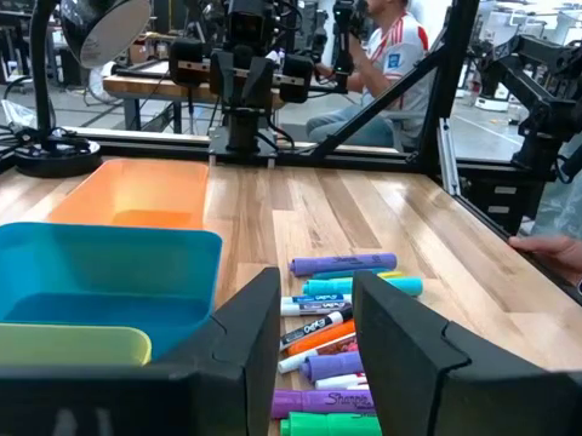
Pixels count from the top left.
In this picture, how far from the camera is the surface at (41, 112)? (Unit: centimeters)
I'd say 64 centimeters.
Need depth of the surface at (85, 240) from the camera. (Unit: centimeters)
It's 34 centimeters away.
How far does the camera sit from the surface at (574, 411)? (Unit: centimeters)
That's 4 centimeters.
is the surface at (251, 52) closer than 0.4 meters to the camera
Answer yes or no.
No
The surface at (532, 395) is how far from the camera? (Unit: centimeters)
Looks like 4 centimeters.
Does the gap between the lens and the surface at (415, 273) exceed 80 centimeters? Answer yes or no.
No
